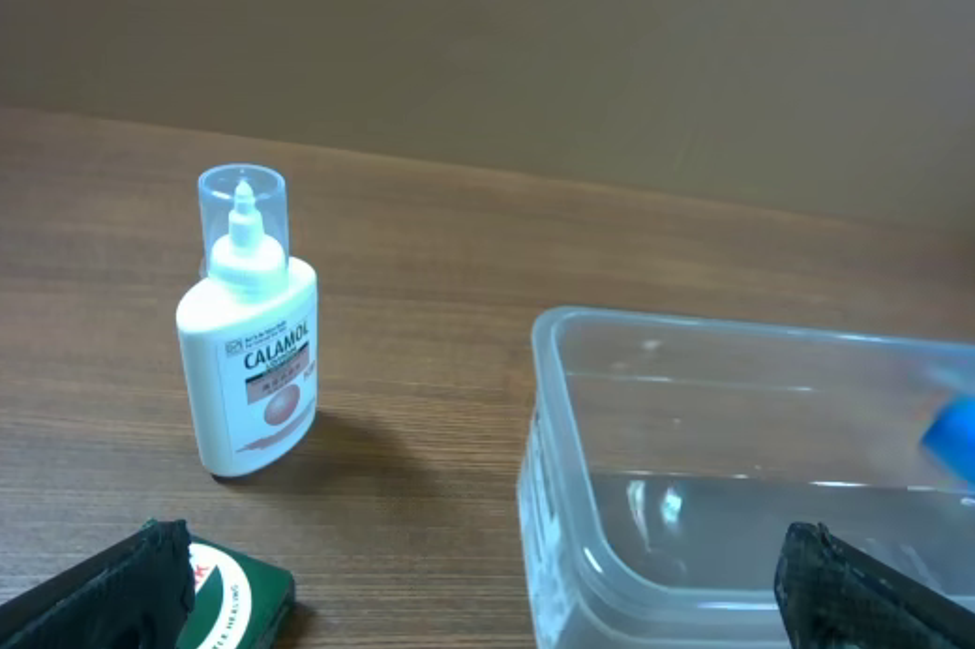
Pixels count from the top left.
If this image were split down the middle into two tiles, which tile would hold the white calamine bottle at [250, 338], left or right?
A) right B) left
-> B) left
Is the green box at [235, 601] neither left of the centre nor in the exact middle of the photo?
A) yes B) no
-> B) no
Relative to the green box at [235, 601], is the camera's pointing error a rightward one?
A) yes B) no
-> A) yes
